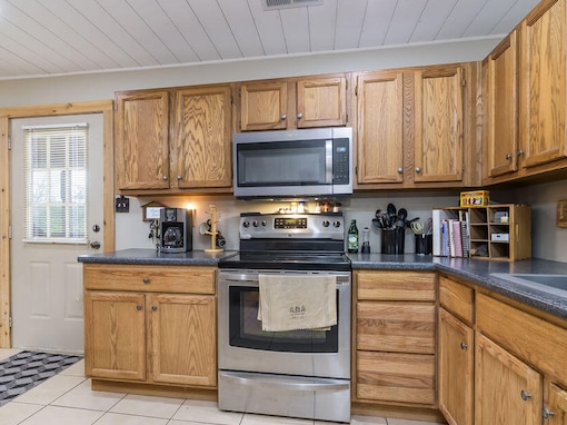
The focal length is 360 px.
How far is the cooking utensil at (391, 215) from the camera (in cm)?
253.7
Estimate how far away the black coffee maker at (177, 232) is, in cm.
269.1
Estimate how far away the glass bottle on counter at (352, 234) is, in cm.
258.8
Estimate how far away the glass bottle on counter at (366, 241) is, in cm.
260.1
